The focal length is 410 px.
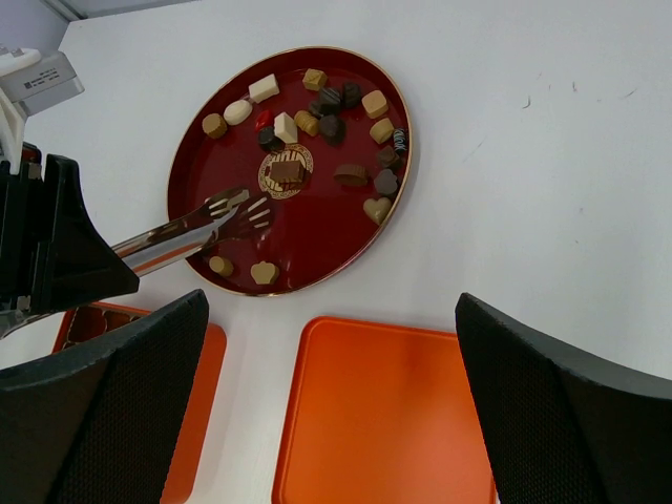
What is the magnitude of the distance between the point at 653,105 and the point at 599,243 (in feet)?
0.436

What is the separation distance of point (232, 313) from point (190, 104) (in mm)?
313

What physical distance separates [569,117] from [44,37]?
87.8 cm

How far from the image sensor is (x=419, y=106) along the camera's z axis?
1.429 feet

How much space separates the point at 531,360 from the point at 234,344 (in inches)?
15.06

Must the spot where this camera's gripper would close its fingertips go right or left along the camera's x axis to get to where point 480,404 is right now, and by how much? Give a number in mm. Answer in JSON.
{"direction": "right", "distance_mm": 46}

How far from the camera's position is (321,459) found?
0.367 m

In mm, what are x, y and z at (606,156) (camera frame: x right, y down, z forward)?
(233, -82, 353)

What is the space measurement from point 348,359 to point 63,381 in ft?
1.073

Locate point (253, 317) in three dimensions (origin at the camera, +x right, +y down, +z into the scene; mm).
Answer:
(-89, 70, 435)

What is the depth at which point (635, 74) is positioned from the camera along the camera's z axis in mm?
364

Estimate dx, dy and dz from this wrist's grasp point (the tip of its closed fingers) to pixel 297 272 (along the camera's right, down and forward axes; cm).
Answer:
(-3.8, 0.4, 27.6)

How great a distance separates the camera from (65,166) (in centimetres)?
25.0

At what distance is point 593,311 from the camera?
324mm

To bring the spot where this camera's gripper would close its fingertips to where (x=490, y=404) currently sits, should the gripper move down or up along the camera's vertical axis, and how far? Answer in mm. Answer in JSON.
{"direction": "down", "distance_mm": 25}

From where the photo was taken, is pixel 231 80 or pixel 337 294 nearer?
pixel 337 294

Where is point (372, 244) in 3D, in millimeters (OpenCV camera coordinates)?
(34, -7, 409)

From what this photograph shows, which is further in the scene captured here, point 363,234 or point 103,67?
point 103,67

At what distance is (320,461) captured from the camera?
0.366 meters

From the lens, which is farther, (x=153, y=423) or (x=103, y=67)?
(x=103, y=67)

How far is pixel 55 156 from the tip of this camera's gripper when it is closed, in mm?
209

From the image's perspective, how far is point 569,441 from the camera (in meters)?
0.076

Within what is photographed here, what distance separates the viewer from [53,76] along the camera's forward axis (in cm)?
24.1

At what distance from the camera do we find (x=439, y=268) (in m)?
0.379

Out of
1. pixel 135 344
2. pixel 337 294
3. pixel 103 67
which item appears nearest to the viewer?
pixel 135 344

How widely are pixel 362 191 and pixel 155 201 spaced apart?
288mm

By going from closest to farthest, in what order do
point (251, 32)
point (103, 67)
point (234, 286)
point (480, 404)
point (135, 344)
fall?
point (135, 344) < point (480, 404) < point (234, 286) < point (251, 32) < point (103, 67)
